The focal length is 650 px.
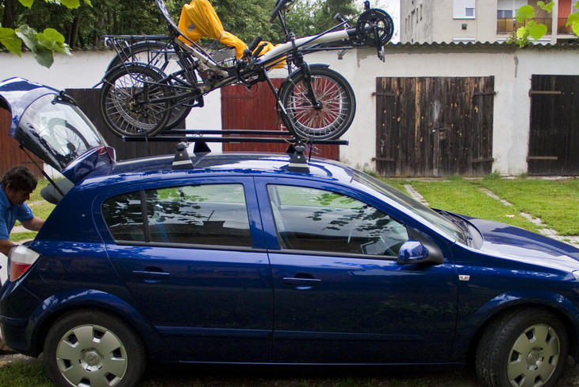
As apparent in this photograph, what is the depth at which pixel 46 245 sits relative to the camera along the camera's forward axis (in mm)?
4301

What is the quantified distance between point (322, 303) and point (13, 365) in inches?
99.7

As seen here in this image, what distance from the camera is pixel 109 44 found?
515 centimetres

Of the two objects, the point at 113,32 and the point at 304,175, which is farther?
the point at 113,32

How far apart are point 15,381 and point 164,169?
1847 mm

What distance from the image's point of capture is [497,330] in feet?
13.8

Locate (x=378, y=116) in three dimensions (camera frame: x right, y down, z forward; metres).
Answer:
(2.08, -1.79, 15.32)

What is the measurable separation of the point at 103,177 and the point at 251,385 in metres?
1.79

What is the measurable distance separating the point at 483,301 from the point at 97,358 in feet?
8.30

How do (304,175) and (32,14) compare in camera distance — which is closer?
(304,175)

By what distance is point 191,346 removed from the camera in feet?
14.0

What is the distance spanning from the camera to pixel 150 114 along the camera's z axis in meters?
5.38

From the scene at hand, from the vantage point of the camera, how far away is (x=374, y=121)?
604 inches

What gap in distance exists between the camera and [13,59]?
1532cm

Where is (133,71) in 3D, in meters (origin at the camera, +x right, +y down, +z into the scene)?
(-1.27, -0.99, 5.35)

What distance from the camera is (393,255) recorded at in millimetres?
4254

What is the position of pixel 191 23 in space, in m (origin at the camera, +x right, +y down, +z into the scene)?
(-0.78, -1.34, 5.23)

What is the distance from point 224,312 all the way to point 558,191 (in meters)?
10.9

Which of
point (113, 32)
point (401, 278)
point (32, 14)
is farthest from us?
point (113, 32)

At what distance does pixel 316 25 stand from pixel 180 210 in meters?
65.0

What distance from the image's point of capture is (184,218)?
14.2ft

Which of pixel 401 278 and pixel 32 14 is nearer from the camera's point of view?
pixel 401 278

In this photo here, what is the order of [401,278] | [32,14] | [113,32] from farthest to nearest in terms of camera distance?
[113,32] → [32,14] → [401,278]
